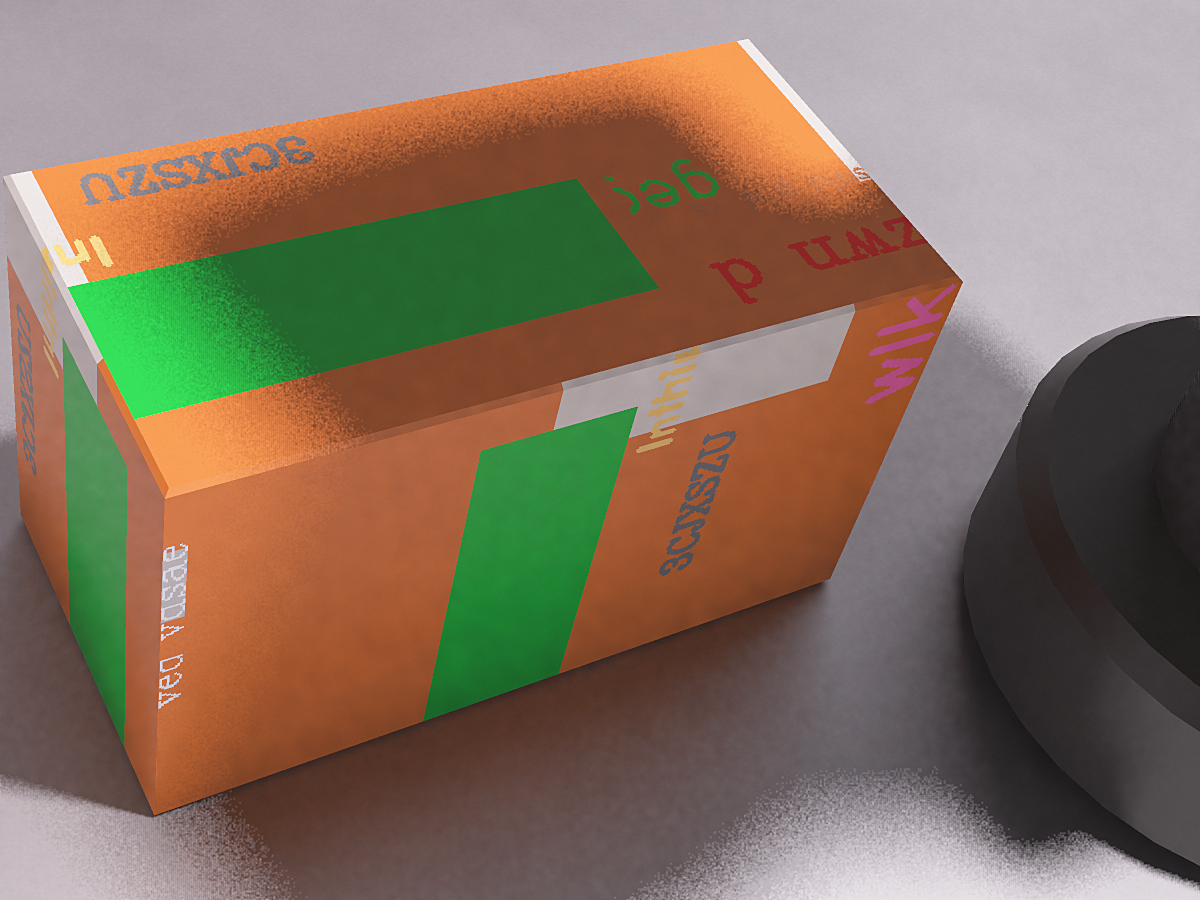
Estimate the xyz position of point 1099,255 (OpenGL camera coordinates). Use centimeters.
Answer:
(10.9, 4.2, -41.0)

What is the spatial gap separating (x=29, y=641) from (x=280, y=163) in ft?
0.283

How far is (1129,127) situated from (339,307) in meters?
0.259

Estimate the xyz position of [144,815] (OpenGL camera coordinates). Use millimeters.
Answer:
(-67, -54, -277)

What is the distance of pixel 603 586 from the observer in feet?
0.961

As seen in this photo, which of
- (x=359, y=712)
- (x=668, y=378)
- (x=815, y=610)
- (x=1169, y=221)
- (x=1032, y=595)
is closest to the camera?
(x=668, y=378)

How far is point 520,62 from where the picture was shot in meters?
0.418

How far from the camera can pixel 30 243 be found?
252mm

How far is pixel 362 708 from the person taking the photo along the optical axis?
11.16 inches

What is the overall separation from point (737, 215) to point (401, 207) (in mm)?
50

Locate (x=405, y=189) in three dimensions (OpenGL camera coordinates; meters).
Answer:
(-0.028, 0.037, -0.269)

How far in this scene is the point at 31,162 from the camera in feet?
1.200

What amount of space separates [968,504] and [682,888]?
10.4 cm

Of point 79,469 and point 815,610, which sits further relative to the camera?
point 815,610

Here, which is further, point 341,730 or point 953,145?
point 953,145

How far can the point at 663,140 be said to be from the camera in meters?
0.288

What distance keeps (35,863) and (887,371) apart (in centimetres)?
14.4

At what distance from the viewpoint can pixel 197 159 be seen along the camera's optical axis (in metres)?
0.265

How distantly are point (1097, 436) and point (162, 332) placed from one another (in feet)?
0.527

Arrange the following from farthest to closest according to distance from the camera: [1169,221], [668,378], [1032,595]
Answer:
1. [1169,221]
2. [1032,595]
3. [668,378]

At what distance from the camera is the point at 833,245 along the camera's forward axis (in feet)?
0.914

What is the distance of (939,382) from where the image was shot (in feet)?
1.224
